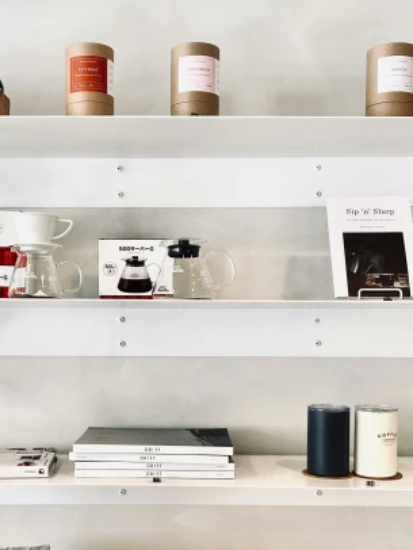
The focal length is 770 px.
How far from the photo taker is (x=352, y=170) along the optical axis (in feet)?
5.29

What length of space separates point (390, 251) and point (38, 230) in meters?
0.65

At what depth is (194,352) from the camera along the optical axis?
5.17 ft

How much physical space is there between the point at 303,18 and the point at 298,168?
303mm

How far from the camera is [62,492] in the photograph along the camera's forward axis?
1.40 meters

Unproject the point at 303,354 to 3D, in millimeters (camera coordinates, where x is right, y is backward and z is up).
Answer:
(198, -1576, -162)

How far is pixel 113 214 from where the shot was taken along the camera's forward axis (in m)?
1.60

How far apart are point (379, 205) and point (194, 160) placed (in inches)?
14.9

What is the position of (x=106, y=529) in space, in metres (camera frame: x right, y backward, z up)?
(-0.21, -1.58, -0.53)

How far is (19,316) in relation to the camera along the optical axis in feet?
5.16

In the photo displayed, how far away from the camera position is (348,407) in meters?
1.51

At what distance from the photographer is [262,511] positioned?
5.21ft

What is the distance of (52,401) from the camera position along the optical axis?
1587 mm

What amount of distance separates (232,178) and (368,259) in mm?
327

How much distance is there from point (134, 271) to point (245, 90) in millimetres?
465

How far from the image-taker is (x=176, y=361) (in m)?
1.59

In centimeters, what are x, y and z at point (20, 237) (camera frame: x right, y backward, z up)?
(-34, -141, 7)

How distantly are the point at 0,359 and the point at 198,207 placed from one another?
514mm
